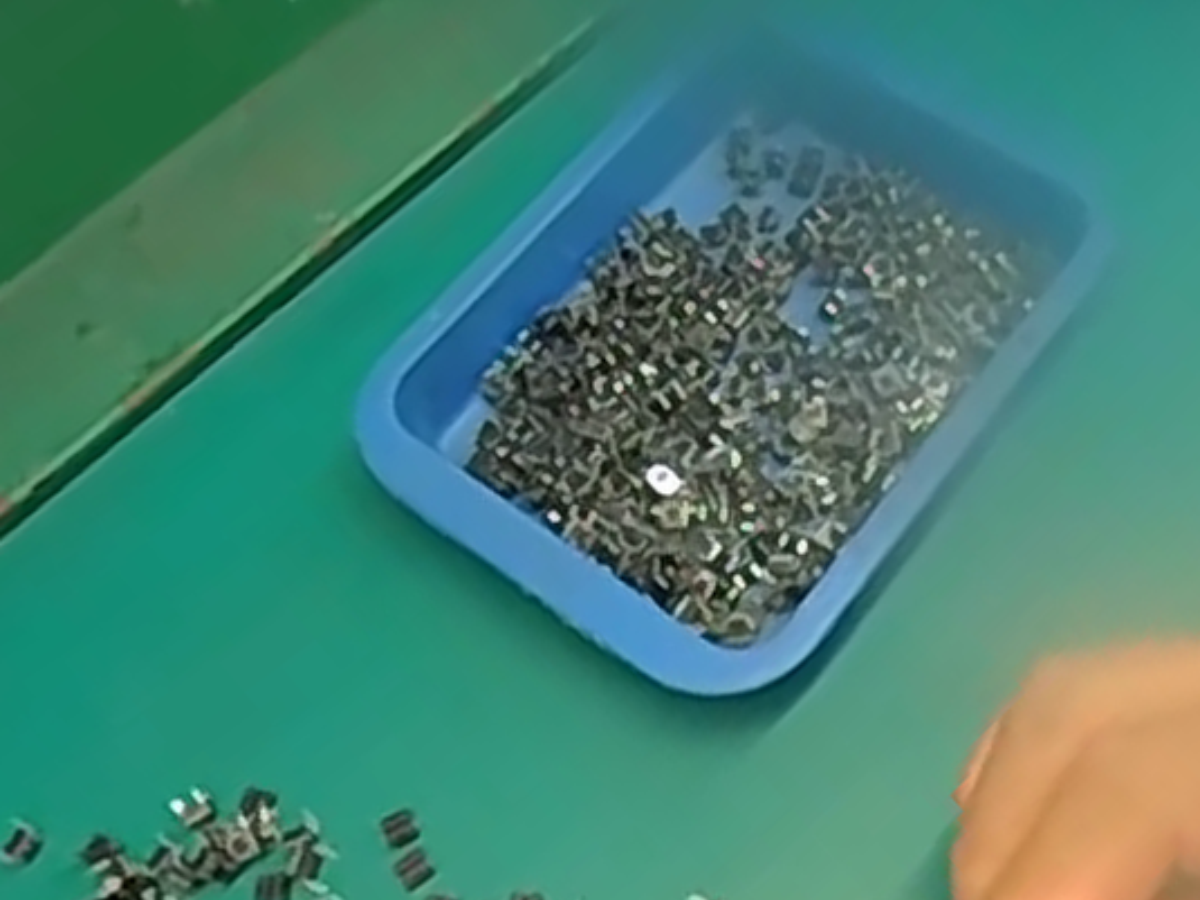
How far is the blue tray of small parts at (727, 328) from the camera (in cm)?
36.7
